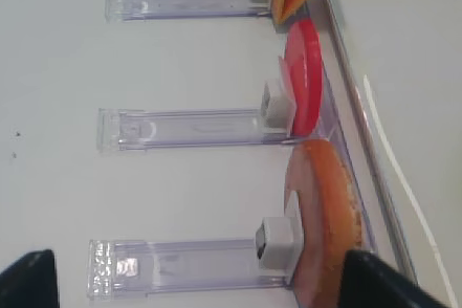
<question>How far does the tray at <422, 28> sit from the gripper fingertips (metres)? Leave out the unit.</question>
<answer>0.400</answer>
